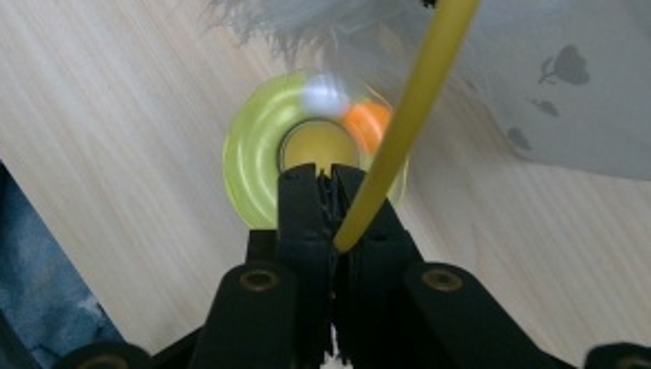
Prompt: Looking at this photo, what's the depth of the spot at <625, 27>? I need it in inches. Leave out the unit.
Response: 7.0

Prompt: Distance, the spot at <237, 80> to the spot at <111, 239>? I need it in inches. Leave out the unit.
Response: 5.7

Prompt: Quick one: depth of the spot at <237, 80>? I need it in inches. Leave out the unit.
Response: 12.8

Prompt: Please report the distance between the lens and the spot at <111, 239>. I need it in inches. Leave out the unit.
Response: 13.0

